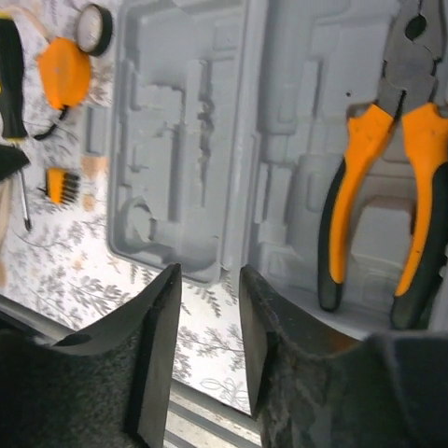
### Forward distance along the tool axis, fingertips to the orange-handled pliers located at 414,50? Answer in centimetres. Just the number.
8.5

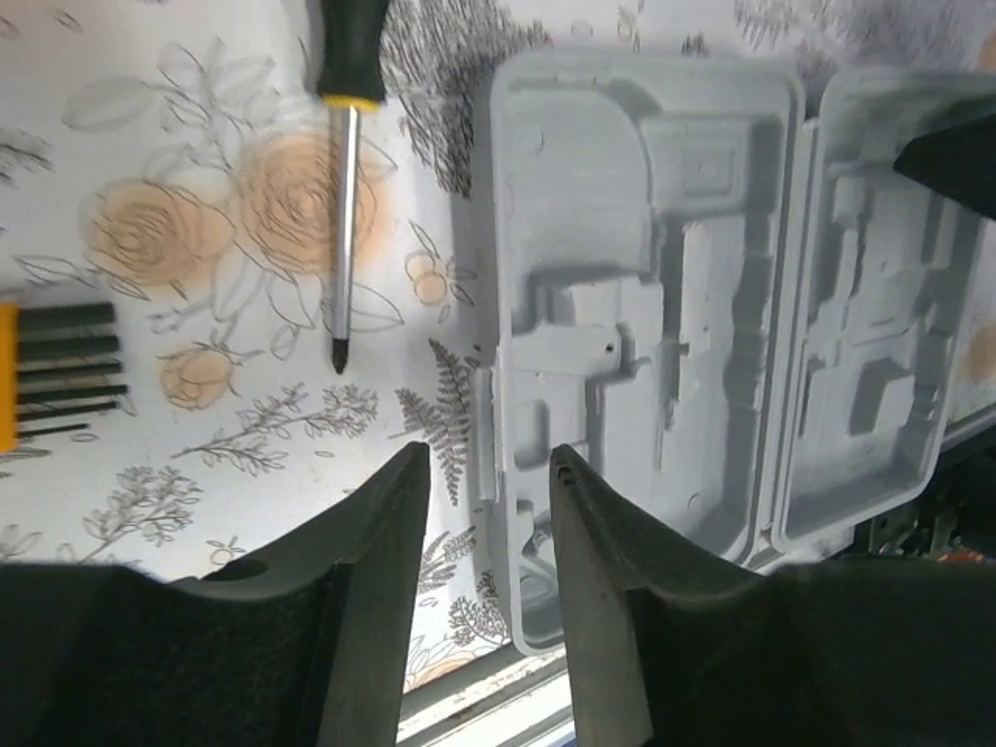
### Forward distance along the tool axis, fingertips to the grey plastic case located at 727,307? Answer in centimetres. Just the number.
9.4

